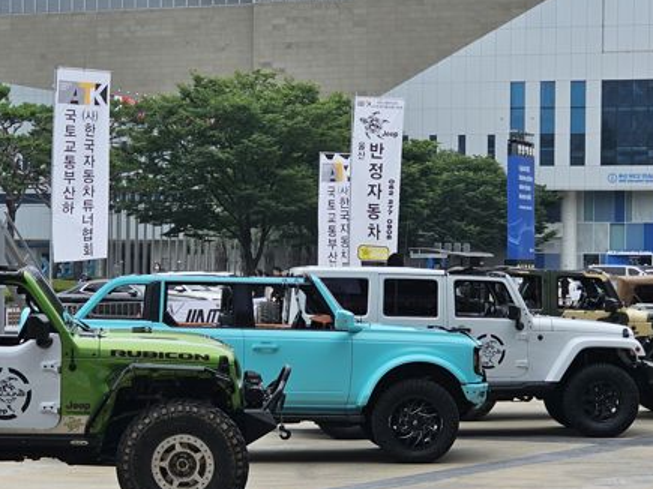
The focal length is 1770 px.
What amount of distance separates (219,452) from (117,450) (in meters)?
0.82

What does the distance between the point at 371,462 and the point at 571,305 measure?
684cm

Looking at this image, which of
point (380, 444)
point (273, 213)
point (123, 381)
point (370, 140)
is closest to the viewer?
point (123, 381)

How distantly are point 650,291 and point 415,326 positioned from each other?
8.26 meters

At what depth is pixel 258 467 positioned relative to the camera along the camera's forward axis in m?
18.2

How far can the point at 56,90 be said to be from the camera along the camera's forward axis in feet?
102

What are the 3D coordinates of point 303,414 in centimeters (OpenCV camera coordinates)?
(-23, 174, 1800)

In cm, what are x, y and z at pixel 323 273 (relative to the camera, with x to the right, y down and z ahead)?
(-4, 34, 2062)

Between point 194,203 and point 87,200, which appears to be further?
point 194,203

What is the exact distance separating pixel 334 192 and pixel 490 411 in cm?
1687

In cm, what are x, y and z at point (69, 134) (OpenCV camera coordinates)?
(-446, -192, 3078)

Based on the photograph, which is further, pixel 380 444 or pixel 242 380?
pixel 380 444

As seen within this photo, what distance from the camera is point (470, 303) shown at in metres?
21.3

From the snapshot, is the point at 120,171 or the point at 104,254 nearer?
the point at 104,254

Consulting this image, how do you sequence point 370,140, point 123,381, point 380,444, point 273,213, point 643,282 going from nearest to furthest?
point 123,381
point 380,444
point 643,282
point 370,140
point 273,213

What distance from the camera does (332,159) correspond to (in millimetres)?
42779

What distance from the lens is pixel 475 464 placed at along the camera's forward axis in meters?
18.4

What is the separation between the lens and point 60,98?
30.8 meters

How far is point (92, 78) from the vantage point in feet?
103

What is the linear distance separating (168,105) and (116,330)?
194 ft

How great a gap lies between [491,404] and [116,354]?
9.67 meters

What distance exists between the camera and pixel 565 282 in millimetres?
24550

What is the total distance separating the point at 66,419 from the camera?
44.7 feet
